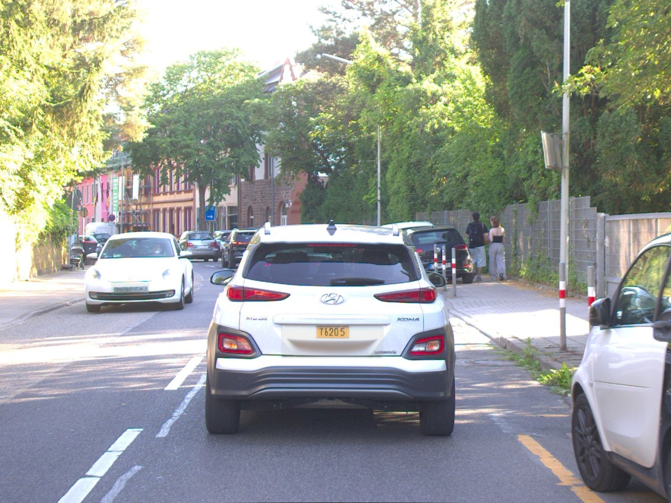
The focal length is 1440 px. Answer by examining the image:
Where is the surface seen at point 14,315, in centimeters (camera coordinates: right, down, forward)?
(-577, 115, 2586)

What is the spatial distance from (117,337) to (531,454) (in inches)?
453

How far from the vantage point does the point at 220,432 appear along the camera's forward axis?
10.0 m

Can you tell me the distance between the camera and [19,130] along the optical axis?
3482cm

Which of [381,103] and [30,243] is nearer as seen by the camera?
[30,243]

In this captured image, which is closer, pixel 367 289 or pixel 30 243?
pixel 367 289

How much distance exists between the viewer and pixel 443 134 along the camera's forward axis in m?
49.7

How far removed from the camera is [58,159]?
39.2 meters

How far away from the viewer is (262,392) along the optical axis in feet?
31.5

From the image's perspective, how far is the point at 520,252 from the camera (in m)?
37.6

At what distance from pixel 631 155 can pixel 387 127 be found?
1547 inches

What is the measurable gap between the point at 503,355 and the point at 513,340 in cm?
127

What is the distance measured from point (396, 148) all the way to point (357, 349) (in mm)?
51316

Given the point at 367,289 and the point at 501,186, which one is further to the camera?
the point at 501,186

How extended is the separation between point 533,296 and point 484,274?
6653 mm

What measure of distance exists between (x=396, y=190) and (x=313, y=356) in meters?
49.5

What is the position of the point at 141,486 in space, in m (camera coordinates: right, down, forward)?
(-1.16, 1.40, 8.58)

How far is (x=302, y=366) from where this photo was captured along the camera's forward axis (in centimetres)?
962

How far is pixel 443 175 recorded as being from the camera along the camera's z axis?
164 feet

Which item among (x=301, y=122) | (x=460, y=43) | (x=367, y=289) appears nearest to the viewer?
(x=367, y=289)

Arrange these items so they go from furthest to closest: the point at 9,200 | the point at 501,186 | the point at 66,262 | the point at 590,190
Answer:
the point at 66,262, the point at 501,186, the point at 9,200, the point at 590,190

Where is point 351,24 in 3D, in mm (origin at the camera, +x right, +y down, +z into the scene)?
(736, -10385, 65994)

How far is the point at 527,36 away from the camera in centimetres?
3202
